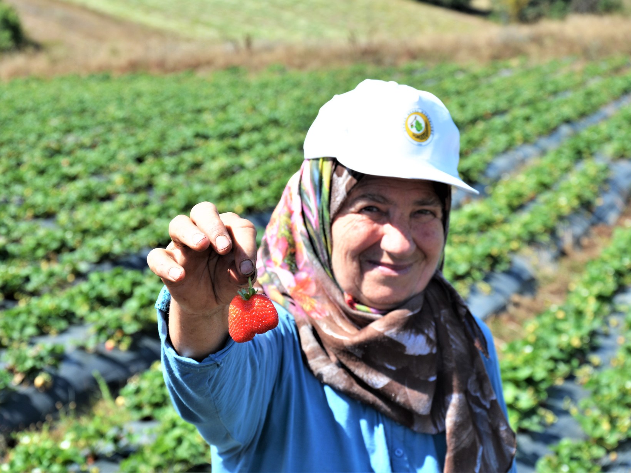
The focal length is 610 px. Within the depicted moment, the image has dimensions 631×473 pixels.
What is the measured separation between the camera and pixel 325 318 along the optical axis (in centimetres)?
143

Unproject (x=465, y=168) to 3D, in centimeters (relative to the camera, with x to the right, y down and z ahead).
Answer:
(174, -78, 707)

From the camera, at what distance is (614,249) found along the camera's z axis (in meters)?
5.09

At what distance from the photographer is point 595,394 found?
3365mm

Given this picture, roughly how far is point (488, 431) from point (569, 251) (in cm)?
438

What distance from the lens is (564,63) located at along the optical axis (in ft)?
51.1

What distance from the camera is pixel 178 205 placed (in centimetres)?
573

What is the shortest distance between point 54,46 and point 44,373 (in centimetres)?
2288

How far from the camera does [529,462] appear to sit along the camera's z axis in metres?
3.06

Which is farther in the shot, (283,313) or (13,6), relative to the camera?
(13,6)

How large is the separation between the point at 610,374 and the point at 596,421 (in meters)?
0.43

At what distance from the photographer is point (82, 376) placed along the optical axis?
3.55m

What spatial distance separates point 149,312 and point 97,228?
1.57 m

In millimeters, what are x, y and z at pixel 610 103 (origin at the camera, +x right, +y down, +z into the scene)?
(5357, -2408, 11091)

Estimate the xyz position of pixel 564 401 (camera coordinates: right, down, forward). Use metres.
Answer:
(1.39, 0.92, 3.42)

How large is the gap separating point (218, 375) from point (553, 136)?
8.86 meters

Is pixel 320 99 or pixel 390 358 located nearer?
pixel 390 358

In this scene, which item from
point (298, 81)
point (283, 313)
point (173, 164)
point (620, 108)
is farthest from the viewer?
point (298, 81)

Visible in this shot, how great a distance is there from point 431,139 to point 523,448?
7.44 ft

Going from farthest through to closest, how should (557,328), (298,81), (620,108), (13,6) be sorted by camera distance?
1. (13,6)
2. (298,81)
3. (620,108)
4. (557,328)

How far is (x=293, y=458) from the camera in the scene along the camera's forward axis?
1.32 m

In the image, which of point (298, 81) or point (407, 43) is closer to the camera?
point (298, 81)

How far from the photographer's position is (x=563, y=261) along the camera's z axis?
5.37 meters
